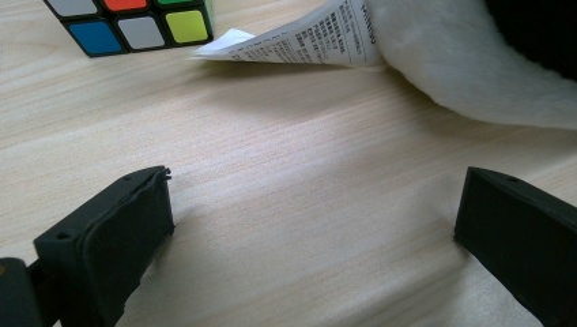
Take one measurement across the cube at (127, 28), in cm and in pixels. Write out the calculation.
Actual size ≈ 5.7 cm
Endpoints: (66, 28), (212, 28)
Size in the image = 212 - 66 = 146 px
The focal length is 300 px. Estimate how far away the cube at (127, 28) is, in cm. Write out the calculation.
Depth = focal length · actual size / size in the image = 300 · 5.7 / 146 = 11.7 cm
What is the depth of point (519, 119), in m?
0.086
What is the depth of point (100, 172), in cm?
10.6
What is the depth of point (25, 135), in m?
0.113
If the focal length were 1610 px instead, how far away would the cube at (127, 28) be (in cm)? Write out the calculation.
Depth = focal length · actual size / size in the image = 1610 · 5.7 / 146 = 62.9 cm
